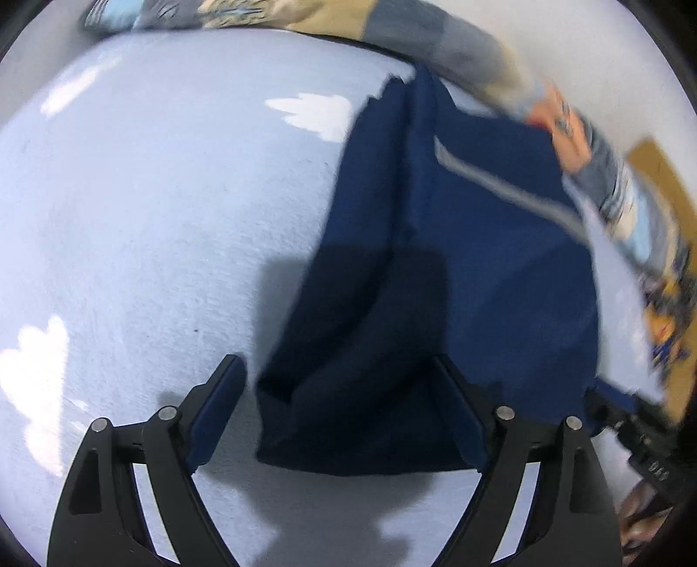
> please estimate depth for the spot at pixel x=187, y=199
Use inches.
5.1
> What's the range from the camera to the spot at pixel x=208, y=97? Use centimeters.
16.7
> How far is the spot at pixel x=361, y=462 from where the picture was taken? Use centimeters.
9.4
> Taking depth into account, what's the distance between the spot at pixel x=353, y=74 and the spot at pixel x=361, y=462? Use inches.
13.3
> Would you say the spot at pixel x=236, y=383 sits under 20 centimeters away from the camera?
yes
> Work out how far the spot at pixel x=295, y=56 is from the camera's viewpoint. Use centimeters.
22.7
